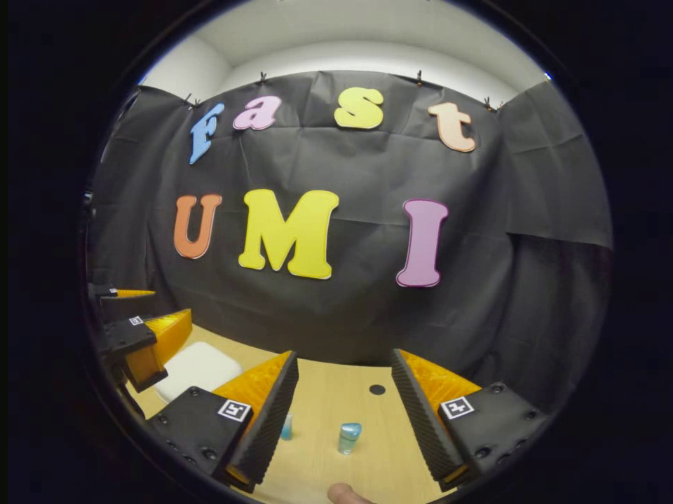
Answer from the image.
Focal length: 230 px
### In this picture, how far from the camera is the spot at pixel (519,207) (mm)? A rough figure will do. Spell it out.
six hundred seventy-seven millimetres

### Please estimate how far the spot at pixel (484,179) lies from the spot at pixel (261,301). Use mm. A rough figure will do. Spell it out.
nine hundred forty-eight millimetres

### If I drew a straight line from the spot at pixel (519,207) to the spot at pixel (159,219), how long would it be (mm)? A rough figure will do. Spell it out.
one thousand five hundred thirty-three millimetres

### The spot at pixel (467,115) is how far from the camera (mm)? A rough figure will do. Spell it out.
six hundred sixty-one millimetres

